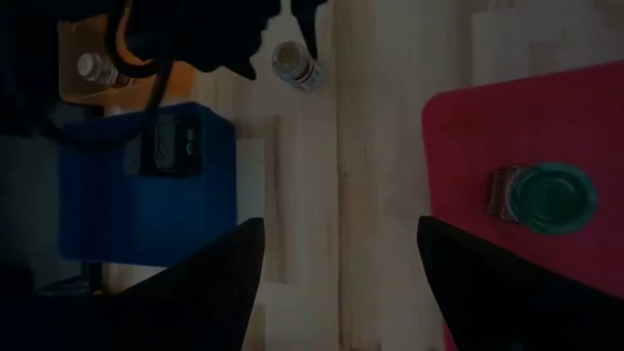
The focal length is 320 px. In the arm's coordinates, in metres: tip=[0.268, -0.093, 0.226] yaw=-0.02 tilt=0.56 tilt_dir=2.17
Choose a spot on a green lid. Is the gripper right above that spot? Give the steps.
Green lid: at (553, 190)
Where the gripper would land: (403, 217)
Gap right in the picture ≈ 0.102 m
Gap up in the picture ≈ 0.019 m
Picture right, in the arm's axes = (cos(yaw), sin(yaw)) = (cos(-0.02), sin(-0.02)) = (1.000, -0.020)
Picture up, in the arm's axes = (-sin(yaw), cos(yaw)) = (0.020, 1.000)
Move = gap right × picture right + gap up × picture up = 0.102 × (1.000, -0.020) + 0.019 × (0.020, 1.000) = (0.102, 0.017) m
New position = tip + move = (0.268, -0.093) + (0.102, 0.017) = (0.370, -0.076) m
Length of the move = √(0.102² + 0.017²) = 0.103 m
Lined up (within 0.02 m)? 0.103 ≥ 0.02, so no
